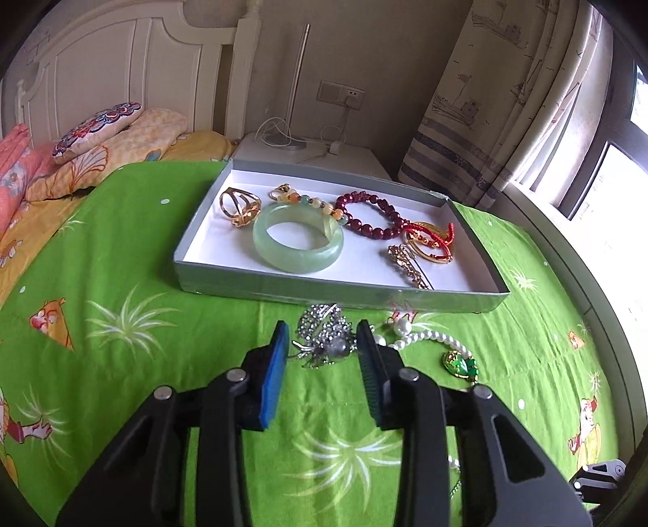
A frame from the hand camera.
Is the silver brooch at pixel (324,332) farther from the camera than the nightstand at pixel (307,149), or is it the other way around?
the nightstand
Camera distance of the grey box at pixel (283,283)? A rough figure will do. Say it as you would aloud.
sixteen centimetres
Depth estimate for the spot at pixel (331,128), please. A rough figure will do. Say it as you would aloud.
eighty-eight centimetres
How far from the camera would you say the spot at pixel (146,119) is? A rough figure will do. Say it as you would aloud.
fifty-eight centimetres
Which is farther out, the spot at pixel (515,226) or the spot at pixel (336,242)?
the spot at pixel (515,226)
